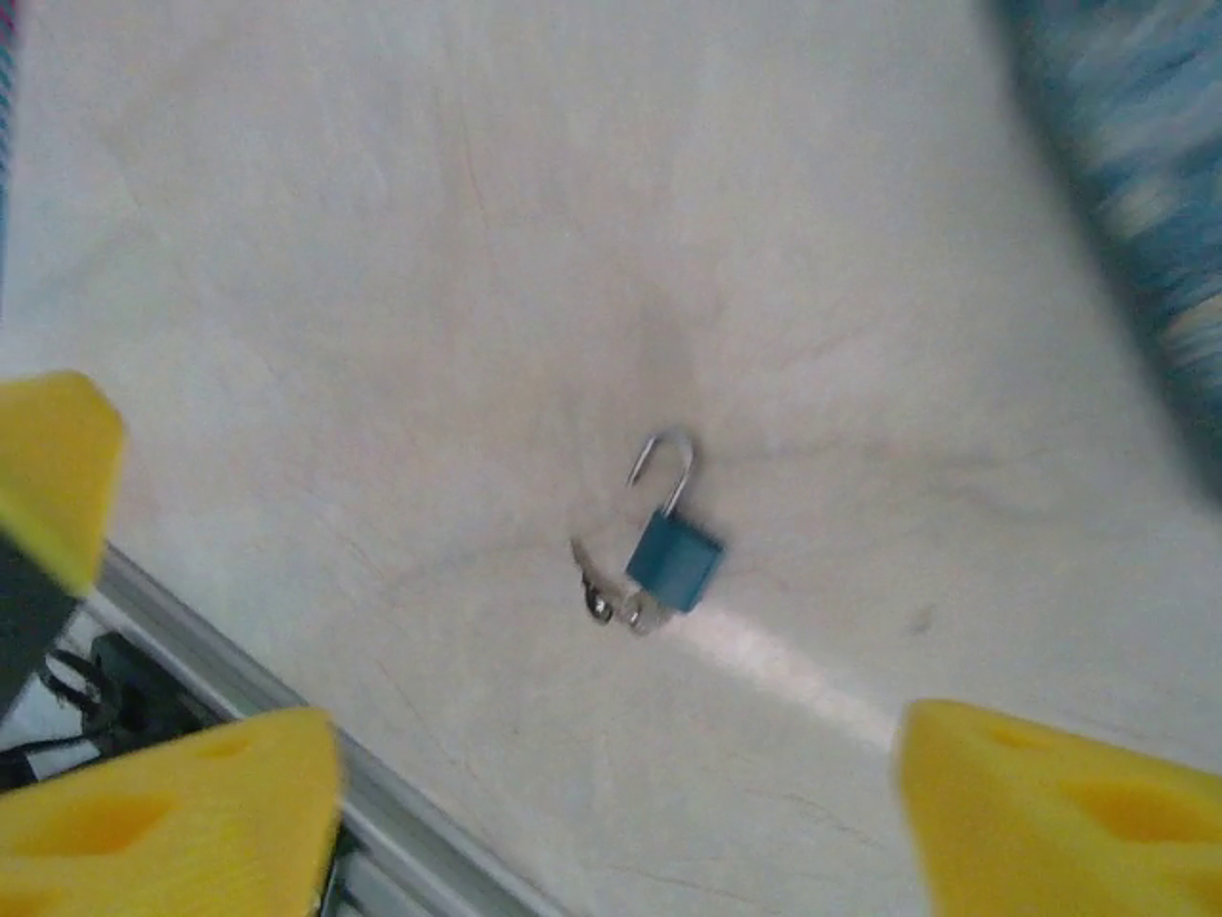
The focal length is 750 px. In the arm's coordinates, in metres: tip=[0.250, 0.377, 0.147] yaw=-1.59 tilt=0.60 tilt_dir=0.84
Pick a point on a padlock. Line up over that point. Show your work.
Padlock: pixel (674, 556)
Where the gripper would land: (837, 545)
Offset right in the picture ≈ -0.047 m
Offset up in the picture ≈ -0.005 m
Picture right, in the arm's axes = (cos(yaw), sin(yaw)) = (cos(-1.59), sin(-1.59)) = (-0.019, -1.000)
Picture up, in the arm's axes = (-sin(yaw), cos(yaw)) = (1.000, -0.019)
Move = offset right × picture right + offset up × picture up = -0.047 × (-0.019, -1.000) + (-0.005) × (1.000, -0.019) = (-0.004, 0.047) m
New position = tip + move = (0.250, 0.377) + (-0.004, 0.047) = (0.246, 0.424) m
Distance to move = √((-0.004)² + 0.047²) = 0.047 m
Already lined up (within 0.02 m)? 0.047 ≥ 0.02, so no
